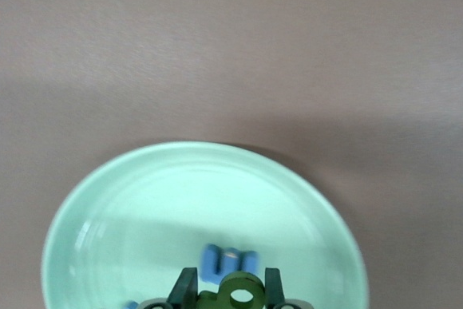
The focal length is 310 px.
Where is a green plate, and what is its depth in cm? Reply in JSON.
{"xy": [137, 222], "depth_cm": 20.3}
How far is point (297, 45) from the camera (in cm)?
17.7
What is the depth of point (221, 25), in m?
0.177
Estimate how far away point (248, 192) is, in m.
0.192
